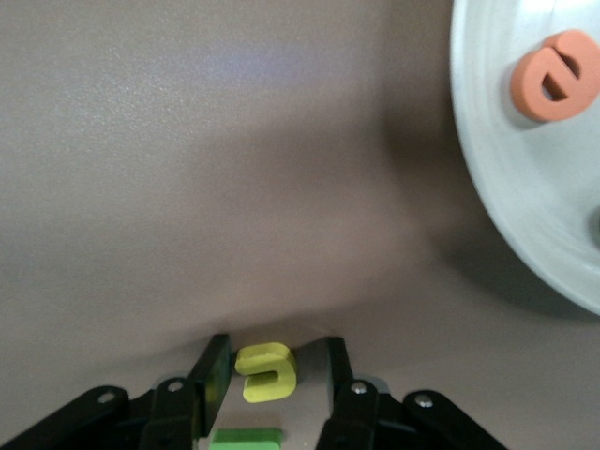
(1) Camera frame question: should the TCP go up or down to point at the plate at (534,171)? Reply in plain English.
Solution: Go up.
(2) Which way must you shift to be aligned with the plate at (534,171): left or right? Reply in plain English.
Solution: The answer is right.
